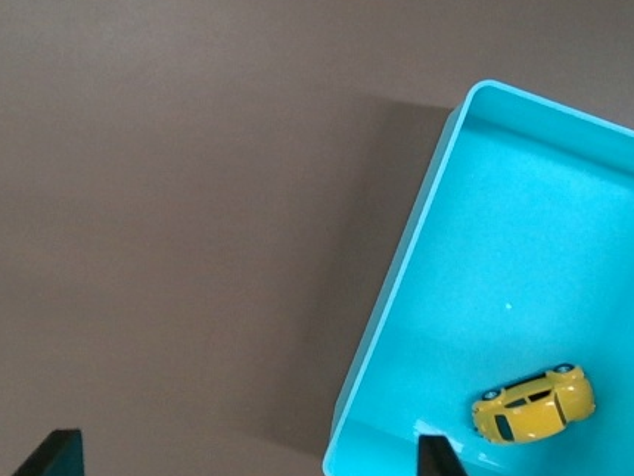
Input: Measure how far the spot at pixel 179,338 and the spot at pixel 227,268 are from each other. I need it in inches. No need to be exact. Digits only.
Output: 3
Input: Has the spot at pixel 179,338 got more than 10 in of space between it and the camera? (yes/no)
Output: yes
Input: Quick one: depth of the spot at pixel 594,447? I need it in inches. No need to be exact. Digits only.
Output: 20
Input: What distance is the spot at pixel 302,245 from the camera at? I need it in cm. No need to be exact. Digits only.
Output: 51
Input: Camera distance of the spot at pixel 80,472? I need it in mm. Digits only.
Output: 147
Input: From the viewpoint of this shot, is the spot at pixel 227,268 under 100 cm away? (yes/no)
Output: yes
